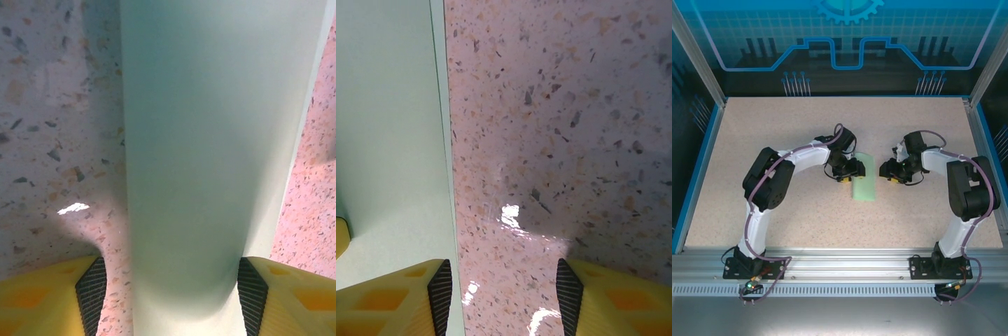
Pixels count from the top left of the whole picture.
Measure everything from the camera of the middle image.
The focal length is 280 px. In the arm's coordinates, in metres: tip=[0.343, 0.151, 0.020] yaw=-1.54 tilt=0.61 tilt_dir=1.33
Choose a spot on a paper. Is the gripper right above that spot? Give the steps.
Paper: at (358, 105)
Spot straight below the gripper: (523, 253)
Gap right in the picture ≈ -0.081 m
Gap up in the picture ≈ 0.053 m
Picture right, in the arm's axes = (cos(yaw), sin(yaw)) = (cos(-1.54), sin(-1.54)) = (0.031, -1.000)
Picture up, in the arm's axes = (-sin(yaw), cos(yaw)) = (1.000, 0.031)
Move = gap right × picture right + gap up × picture up = -0.081 × (0.031, -1.000) + 0.053 × (1.000, 0.031) = (0.050, 0.083) m
New position = tip + move = (0.343, 0.151) + (0.050, 0.083) = (0.393, 0.234) m
Length of the move = √(0.050² + 0.083²) = 0.097 m
Lined up (within 0.02 m)? 0.097 ≥ 0.02, so no
